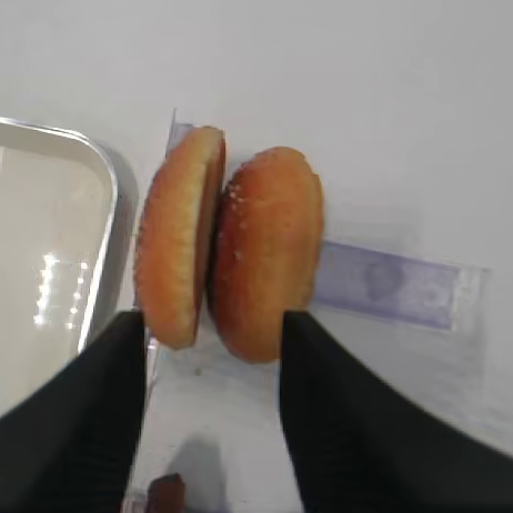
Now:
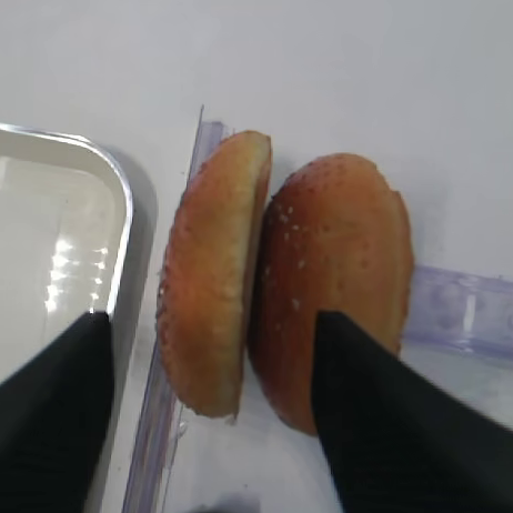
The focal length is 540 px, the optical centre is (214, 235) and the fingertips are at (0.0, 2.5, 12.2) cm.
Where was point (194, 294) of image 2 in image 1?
[159, 242]
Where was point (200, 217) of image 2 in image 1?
[165, 186]
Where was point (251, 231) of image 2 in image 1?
[203, 196]
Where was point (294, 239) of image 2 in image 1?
[239, 208]
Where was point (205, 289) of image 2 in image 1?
[168, 237]
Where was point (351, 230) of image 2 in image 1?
[278, 200]
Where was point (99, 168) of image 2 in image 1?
[90, 158]
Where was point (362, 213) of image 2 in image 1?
[287, 188]
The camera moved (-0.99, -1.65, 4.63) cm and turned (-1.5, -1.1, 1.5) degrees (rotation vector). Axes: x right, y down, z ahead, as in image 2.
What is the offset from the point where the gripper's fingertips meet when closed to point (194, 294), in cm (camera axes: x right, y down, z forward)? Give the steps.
Match in image 1: (159, 242)
Lens distortion: small
Corrected for the turn = (159, 242) rotated by (1.5, 1.1, -1.5) degrees = (169, 229)
Parallax in y = 229 − 294 = -65 px
Pixels from centre = 229 − 235 = -6 px
Depth = (focal length × move down − pixels from centre × move ahead) / parallax = (540 × (-1.65) − (-6) × 4.63) / (-65) = (-891 − (-27.78)) / (-65) = -863.22 / (-65) = 13.3 cm
Right of the camera = (x − centre x) × depth / focal length = (194 − 214) × 13.3 / 540 = -0.5 cm
Down from the camera = (y − centre y) × depth / focal length = (294 − 235) × 13.3 / 540 = 1.5 cm
Offset = (right, down, depth) − fingertips = (-0.5, 1.5, 13.3) − (0.0, 2.5, 12.2) = (-0.5, -1.0, 1.1) cm
If I closed now, would that point be between the fingertips? maybe
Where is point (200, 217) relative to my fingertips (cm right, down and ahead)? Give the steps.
Match in image 1: (165, 186)
Lens distortion: small
Corrected for the turn = (165, 186) rotated by (1.5, 1.1, -1.5) degrees = (174, 173)
Parallax in y = 173 − 217 = -44 px
Pixels from centre = 173 − 235 = -62 px
Depth = (focal length × move down − pixels from centre × move ahead) / parallax = (540 × (-1.65) − (-62) × 4.63) / (-44) = (-891 − (-287.06)) / (-44) = -603.94 / (-44) = 13.7 cm
Right of the camera = (x − centre x) × depth / focal length = (200 − 214) × 13.7 / 540 = -0.4 cm
Down from the camera = (y − centre y) × depth / focal length = (217 − 235) × 13.7 / 540 = -0.5 cm
Offset = (right, down, depth) − fingertips = (-0.4, -0.5, 13.7) − (0.0, 2.5, 12.2) = (-0.4, -3.0, 1.5) cm
If I closed now, would that point be between the fingertips? no
